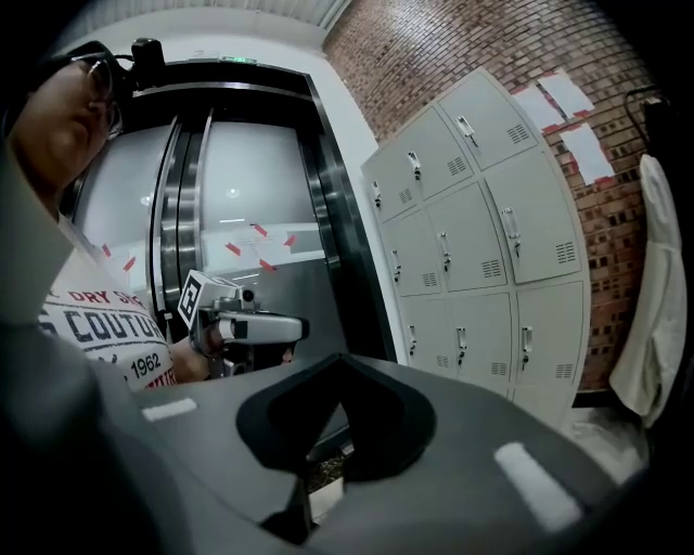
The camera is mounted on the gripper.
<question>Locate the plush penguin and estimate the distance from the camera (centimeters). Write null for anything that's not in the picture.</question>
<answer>null</answer>
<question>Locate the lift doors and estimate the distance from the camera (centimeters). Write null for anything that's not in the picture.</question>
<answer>217,216, 73.1 centimetres</answer>
